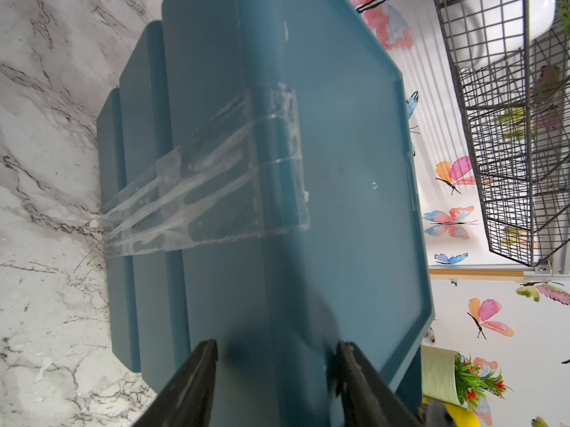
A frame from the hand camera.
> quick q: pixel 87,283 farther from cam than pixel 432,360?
no
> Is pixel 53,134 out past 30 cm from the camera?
no
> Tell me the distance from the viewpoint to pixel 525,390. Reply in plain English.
The scene depth at pixel 525,390 is 61.4 cm.
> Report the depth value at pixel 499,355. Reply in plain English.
The scene depth at pixel 499,355 is 67.5 cm.
